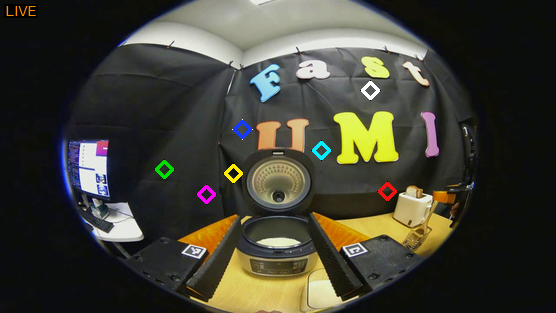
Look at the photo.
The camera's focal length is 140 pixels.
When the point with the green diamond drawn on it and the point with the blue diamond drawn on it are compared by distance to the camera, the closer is the point with the green diamond drawn on it.
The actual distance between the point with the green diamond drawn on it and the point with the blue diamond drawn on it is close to fifty-five centimetres.
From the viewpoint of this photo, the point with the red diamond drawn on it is fifty-one centimetres away.
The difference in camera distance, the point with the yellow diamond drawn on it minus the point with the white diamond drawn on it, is twenty-eight centimetres.
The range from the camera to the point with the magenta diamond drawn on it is seventy-four centimetres.
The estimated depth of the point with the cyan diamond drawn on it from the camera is sixty-five centimetres.
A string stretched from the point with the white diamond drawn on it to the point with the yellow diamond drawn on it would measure ninety-eight centimetres.
